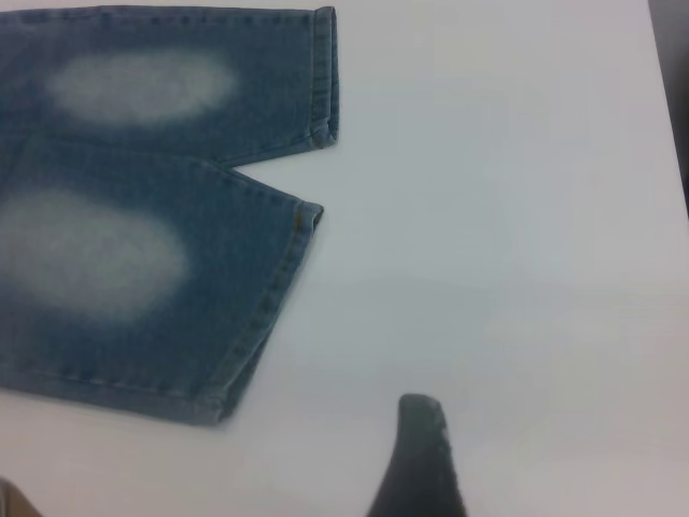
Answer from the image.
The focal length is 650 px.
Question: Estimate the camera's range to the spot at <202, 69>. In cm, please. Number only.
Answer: 59.7

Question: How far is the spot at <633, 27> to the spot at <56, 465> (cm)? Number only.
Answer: 58.5

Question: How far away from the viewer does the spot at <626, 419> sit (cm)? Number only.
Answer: 40.8

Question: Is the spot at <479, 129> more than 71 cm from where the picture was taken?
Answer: No

